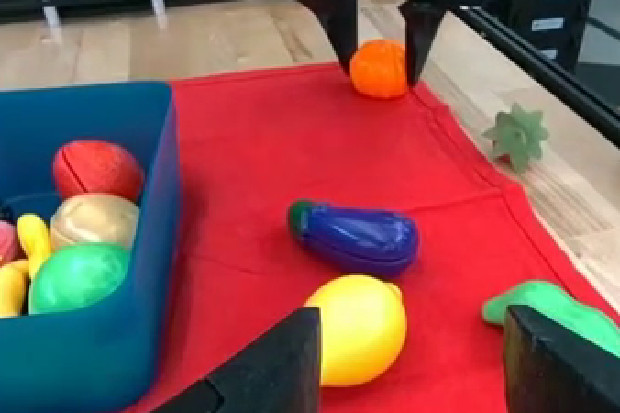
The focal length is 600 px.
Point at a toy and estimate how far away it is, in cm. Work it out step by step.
Location: (378, 70)
Edge pixels: (378, 39), (378, 100)
Apparent size = 100 - 39 = 61 px
Physical size ≈ 4.6 cm
Distance = focal length × physical size / apparent size = 600 × 4.6 / 61 = 45.2 cm
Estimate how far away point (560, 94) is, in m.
0.480
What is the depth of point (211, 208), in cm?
35.1
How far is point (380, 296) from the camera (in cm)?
24.0
